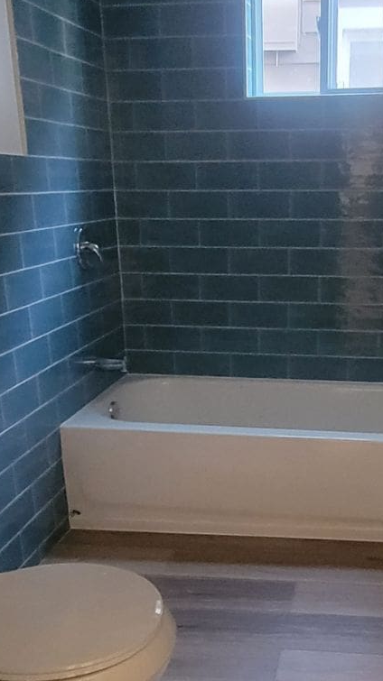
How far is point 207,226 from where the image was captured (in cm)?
350

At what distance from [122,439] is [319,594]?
0.90m

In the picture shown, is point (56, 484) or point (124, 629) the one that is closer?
point (124, 629)

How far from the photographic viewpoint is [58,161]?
295cm

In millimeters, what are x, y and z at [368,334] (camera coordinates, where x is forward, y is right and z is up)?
(3409, 749, 23)

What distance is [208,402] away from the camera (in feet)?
11.7

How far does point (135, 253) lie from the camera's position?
3.60 metres

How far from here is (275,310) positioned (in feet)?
11.4

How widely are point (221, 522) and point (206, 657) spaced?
77 cm

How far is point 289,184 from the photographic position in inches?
133

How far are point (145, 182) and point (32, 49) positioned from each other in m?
0.87

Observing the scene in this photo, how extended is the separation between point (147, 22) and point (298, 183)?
2.84 feet

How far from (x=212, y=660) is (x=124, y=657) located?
74 cm

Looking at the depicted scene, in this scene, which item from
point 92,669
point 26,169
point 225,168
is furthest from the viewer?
point 225,168

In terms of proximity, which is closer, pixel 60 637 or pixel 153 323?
pixel 60 637

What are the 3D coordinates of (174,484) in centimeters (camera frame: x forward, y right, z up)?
(288, -6, -52)

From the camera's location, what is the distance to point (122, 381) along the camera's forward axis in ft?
11.6

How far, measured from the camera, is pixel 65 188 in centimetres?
302

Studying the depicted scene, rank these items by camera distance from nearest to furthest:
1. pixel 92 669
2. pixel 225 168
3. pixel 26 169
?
1. pixel 92 669
2. pixel 26 169
3. pixel 225 168

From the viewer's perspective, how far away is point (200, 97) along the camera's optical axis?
135 inches

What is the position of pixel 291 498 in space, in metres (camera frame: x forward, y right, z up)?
(2.79, 0.35, -0.56)

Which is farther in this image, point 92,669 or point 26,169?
point 26,169

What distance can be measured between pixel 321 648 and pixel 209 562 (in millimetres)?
624
